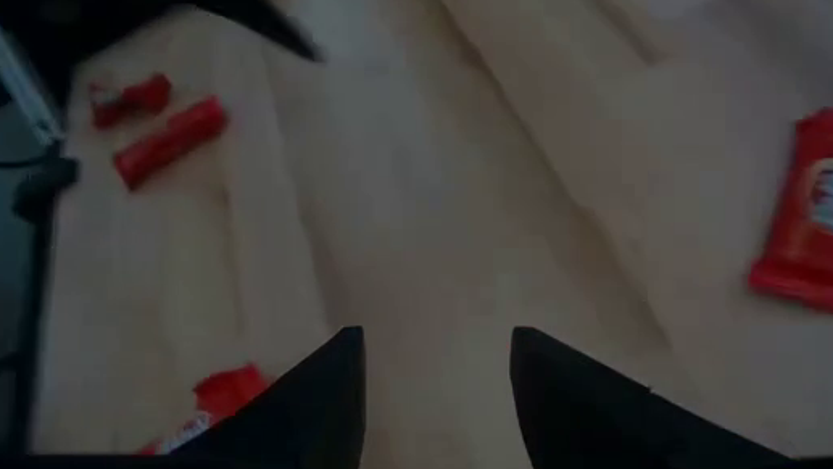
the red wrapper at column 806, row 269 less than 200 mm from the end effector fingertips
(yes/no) Yes
